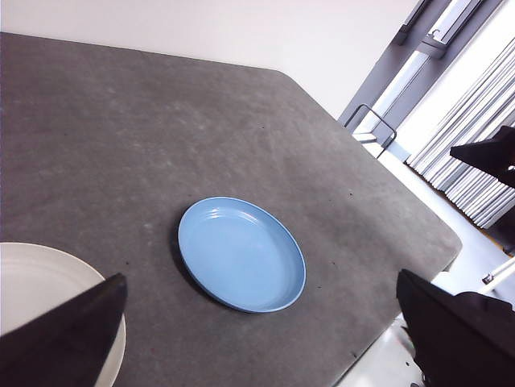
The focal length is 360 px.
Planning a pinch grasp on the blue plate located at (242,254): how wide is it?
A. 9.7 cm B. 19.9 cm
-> B
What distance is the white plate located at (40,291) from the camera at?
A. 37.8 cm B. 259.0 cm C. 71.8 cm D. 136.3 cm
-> A
